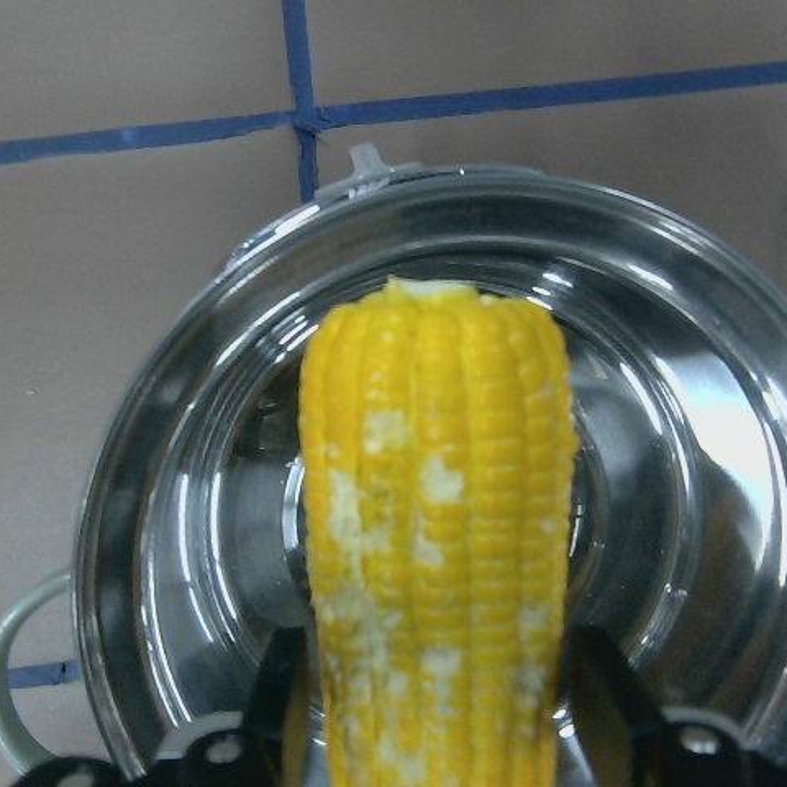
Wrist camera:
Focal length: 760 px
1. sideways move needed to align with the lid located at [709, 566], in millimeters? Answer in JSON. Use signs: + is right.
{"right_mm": 110}
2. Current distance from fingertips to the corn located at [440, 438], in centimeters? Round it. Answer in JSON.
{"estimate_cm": 5}
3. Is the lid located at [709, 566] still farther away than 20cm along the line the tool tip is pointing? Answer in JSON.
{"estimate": false}
